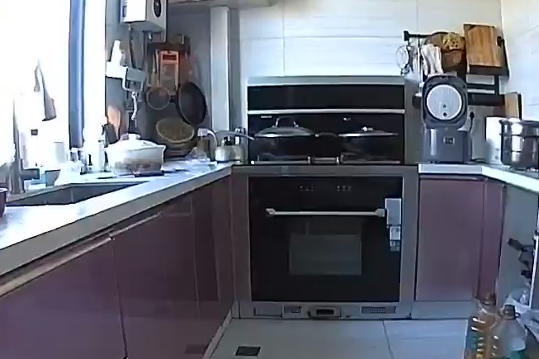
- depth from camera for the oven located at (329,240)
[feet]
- Looking through the camera, the oven located at (329,240) is about 8.7 feet away.
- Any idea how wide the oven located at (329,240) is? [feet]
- From the image, the width of the oven located at (329,240) is estimated at 2.8 feet.
